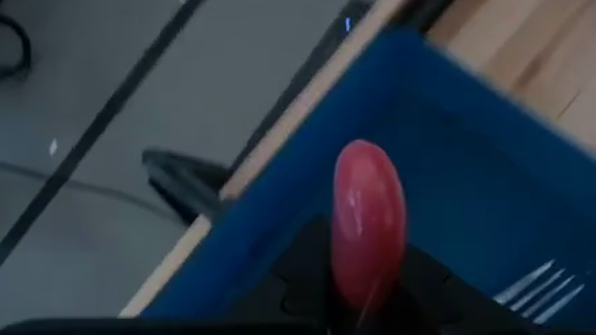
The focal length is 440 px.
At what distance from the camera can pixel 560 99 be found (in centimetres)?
24.1

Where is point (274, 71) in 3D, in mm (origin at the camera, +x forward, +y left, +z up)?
(1292, 67, 283)

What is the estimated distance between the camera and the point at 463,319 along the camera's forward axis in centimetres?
6.0

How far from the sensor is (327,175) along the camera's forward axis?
0.280 m

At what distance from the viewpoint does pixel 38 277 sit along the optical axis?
1.531 m

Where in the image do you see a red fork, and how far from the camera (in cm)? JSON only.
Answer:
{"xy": [365, 223], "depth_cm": 6.8}

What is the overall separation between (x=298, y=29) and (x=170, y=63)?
1.484 feet

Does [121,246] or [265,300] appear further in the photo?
[121,246]

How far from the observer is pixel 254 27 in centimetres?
134.4

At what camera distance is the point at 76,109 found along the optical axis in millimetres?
1577

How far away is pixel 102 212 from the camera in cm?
146.4

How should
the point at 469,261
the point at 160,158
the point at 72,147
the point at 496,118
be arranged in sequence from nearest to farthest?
the point at 496,118 < the point at 469,261 < the point at 160,158 < the point at 72,147

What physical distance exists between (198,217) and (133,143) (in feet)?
4.076

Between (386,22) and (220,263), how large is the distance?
178 millimetres

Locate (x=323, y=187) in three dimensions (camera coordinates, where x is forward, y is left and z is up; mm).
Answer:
(282, -17, -13)

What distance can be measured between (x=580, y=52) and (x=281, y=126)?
188 millimetres

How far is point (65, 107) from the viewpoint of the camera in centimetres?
159.9

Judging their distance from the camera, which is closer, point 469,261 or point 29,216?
point 469,261
